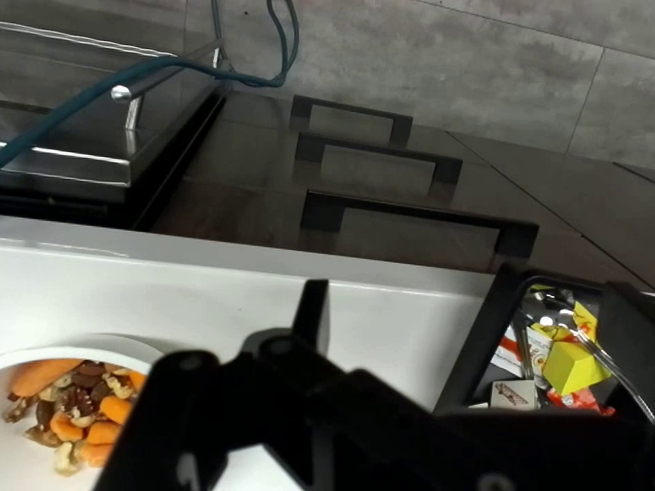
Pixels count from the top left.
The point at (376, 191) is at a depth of 57 cm.
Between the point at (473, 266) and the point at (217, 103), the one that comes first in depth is the point at (473, 266).
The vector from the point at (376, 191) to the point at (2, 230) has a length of 36 cm.
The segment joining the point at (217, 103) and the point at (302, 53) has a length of 30 cm.
